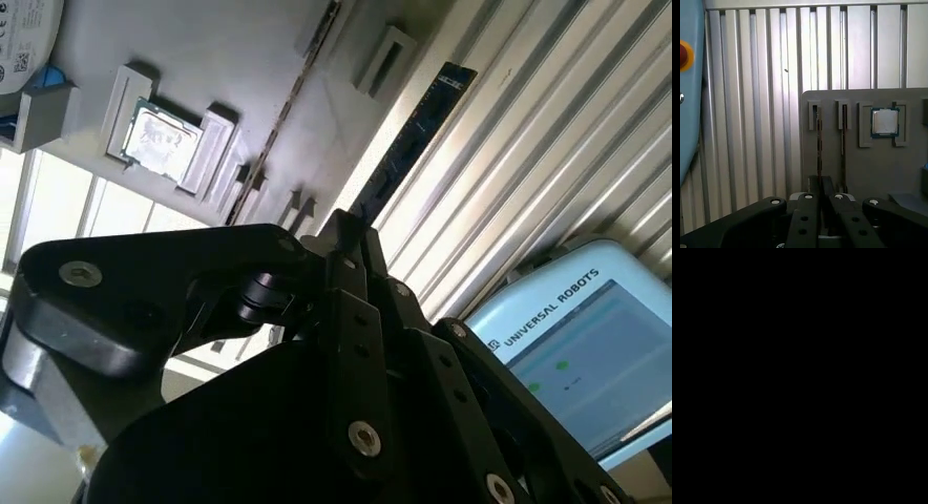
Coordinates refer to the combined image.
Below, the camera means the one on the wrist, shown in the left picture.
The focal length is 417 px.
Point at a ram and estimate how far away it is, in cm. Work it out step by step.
Location: (415, 142)
Opposite edges: (361, 217), (461, 67)
Size in pixels = √((461 - 361)² + (217 - 67)²) = 180 px
True size ≈ 6.0 cm
Distance from the camera = focal length × true size / size in pixels = 417 × 6.0 / 180 = 13.9 cm
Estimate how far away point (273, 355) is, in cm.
8.3
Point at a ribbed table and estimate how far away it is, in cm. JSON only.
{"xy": [546, 137], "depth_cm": 26.1}
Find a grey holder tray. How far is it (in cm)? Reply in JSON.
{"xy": [211, 63], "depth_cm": 22.8}
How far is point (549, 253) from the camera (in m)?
0.298
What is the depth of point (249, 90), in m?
0.235
